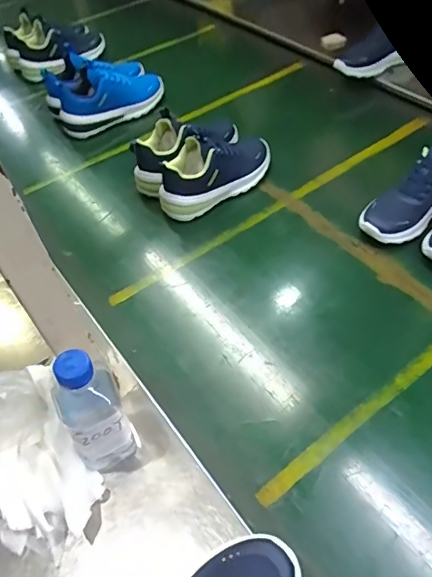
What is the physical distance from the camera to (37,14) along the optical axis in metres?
1.038

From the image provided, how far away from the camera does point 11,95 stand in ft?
3.464

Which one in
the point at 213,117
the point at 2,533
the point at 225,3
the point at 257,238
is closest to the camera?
the point at 2,533

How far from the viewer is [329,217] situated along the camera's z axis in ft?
2.508

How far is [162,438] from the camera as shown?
0.530 metres

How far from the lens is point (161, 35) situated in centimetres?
111.0

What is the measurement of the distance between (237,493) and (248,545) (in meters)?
0.093

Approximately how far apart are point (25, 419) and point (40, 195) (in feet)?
1.545

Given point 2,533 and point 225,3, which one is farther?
point 225,3

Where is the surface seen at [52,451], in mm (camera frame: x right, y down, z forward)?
(-178, 178, 516)

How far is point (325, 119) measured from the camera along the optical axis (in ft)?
3.367

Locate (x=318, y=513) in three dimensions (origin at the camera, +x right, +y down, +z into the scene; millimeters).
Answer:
(106, 233, 484)

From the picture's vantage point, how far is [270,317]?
0.645 metres

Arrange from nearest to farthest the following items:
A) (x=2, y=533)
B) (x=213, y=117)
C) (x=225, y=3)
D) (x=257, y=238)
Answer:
(x=2, y=533)
(x=257, y=238)
(x=213, y=117)
(x=225, y=3)

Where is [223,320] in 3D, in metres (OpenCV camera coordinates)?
(0.010, 0.045, 0.656)

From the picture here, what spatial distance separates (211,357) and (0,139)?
88.2 centimetres

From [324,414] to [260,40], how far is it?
0.965 m

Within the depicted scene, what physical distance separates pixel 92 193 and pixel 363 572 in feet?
2.315

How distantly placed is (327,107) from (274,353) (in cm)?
65.4

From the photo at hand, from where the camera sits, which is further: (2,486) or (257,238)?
(257,238)

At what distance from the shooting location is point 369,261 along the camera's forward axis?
0.690 meters

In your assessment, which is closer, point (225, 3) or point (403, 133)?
point (403, 133)

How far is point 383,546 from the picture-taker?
0.459 meters
